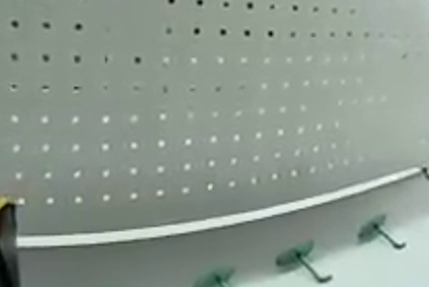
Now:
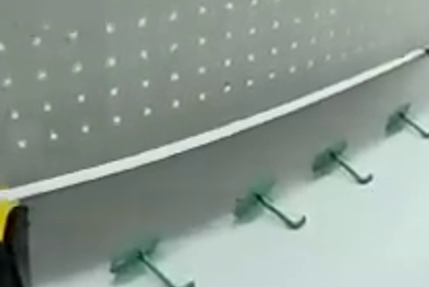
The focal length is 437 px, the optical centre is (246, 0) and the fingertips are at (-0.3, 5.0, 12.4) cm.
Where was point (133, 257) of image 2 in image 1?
out of view
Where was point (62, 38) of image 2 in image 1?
[73, 119]
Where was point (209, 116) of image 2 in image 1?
[189, 209]
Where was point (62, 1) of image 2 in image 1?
[80, 88]
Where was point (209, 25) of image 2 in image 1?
[218, 128]
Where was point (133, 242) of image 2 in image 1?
out of view
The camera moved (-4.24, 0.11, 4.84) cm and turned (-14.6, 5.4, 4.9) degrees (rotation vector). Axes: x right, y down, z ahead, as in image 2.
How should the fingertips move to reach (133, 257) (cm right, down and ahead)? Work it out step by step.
Same point in image 1: out of view, so can't triangulate
Depth ≈ 23.9 cm
Right of the camera ≈ -7.3 cm
Down from the camera ≈ 16.5 cm
From the fingertips = (right, down, depth) − fingertips = (-7.3, 16.5, 23.9) − (-0.3, 5.0, 12.4) = (-7.0, 11.5, 11.5) cm
Is that point where the fingertips would close? no
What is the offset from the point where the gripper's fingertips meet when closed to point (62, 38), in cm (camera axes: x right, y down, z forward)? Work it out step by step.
Same point in image 1: (73, 119)
Lens distortion: too large to triangulate
Depth ≈ 27.7 cm
Right of the camera ≈ -12.4 cm
Down from the camera ≈ 2.6 cm
From the fingertips = (right, down, depth) − fingertips = (-12.4, 2.6, 27.7) − (-0.3, 5.0, 12.4) = (-12.1, -2.4, 15.3) cm
Is that point where the fingertips would close? no
